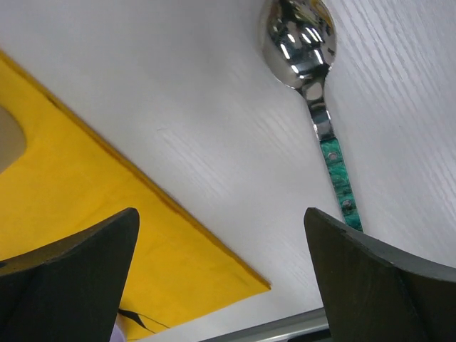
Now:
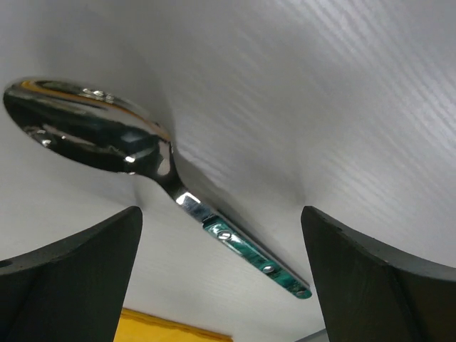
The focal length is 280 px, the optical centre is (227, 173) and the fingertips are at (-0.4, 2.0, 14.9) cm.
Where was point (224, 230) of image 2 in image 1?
[333, 152]
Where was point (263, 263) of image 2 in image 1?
[346, 196]
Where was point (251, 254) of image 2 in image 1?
[340, 183]
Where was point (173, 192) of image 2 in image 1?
[314, 110]
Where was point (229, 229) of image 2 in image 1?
[338, 152]
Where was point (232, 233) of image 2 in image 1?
[338, 156]
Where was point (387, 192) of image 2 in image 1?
out of view
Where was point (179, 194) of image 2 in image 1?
[317, 114]
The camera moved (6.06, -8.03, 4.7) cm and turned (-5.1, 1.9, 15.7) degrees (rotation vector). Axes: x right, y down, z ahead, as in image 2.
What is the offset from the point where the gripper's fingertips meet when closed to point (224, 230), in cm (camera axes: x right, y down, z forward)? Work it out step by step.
Same point in image 1: (333, 152)
Lens distortion: small
Corrected for the turn = (333, 152) rotated by (5.1, -1.9, -15.7) degrees = (311, 100)
Disparity in y = 100 - 230 = -130 px
Pixels from centre = 100 - 173 = -73 px
Depth = (focal length · move down - pixels from centre · move ahead) / disparity = (280 · (-8.03) - (-73) · 4.7) / (-130) = (-2248.4 - (-343.1)) / (-130) = -1905.3 / (-130) = 14.7 cm
Right of the camera = (x - centre x) · depth / focal length = (224 - 227) · 14.7 / 280 = -0.2 cm
Down from the camera = (y - centre y) · depth / focal length = (230 - 173) · 14.7 / 280 = 3.0 cm
Offset = (right, down, depth) - fingertips = (-0.2, 3.0, 14.7) - (-0.4, 2.0, 14.9) = (0.2, 1.0, -0.2) cm
Between the fingers? yes
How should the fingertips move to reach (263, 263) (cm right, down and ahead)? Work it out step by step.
Same point in image 1: (346, 196)
Lens distortion: small
Corrected for the turn = (346, 196) rotated by (5.1, -1.9, -15.7) degrees = (334, 140)
Disparity in y = 140 - 263 = -123 px
Pixels from centre = 140 - 173 = -33 px
Depth = (focal length · move down - pixels from centre · move ahead) / disparity = (280 · (-8.03) - (-33) · 4.7) / (-123) = (-2248.4 - (-155.1)) / (-123) = -2093.3 / (-123) = 17.0 cm
Right of the camera = (x - centre x) · depth / focal length = (263 - 227) · 17.0 / 280 = 2.2 cm
Down from the camera = (y - centre y) · depth / focal length = (263 - 173) · 17.0 / 280 = 5.5 cm
Offset = (right, down, depth) - fingertips = (2.2, 5.5, 17.0) - (-0.4, 2.0, 14.9) = (2.6, 3.5, 2.1) cm
Between the fingers? no
